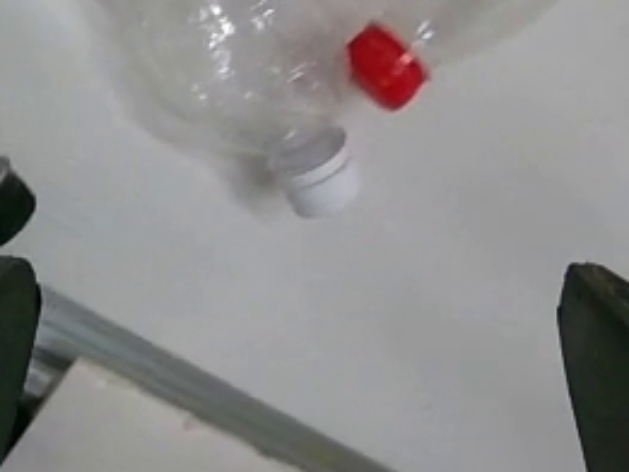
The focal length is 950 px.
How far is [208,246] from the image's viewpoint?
388 millimetres

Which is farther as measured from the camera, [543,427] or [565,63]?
[543,427]

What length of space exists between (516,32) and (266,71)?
119 millimetres

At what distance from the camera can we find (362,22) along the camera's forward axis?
1.256 feet

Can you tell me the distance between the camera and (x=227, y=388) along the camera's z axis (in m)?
0.41

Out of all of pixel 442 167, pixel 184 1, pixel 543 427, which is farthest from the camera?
pixel 543 427

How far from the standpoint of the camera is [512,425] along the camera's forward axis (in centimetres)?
49.0

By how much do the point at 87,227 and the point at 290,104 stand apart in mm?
93

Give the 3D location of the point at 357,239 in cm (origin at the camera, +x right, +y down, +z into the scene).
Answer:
(1.9, 0.1, 41.7)

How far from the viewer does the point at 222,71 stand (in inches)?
14.37

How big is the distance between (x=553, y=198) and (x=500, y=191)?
3.2 centimetres

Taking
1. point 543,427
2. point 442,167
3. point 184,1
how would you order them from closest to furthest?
point 184,1
point 442,167
point 543,427

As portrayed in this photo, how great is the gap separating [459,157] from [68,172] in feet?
0.56

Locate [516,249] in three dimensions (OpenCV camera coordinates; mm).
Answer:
(97, 6, 454)

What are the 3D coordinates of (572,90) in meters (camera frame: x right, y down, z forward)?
(0.121, -0.068, 0.438)

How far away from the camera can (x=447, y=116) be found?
41.5 cm

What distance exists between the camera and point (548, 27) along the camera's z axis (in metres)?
0.42

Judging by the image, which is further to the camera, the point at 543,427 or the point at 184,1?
the point at 543,427

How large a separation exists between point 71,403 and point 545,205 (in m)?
0.23

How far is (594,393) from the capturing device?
131 millimetres

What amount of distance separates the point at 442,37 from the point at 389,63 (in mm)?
50

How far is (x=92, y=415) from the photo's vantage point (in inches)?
15.27
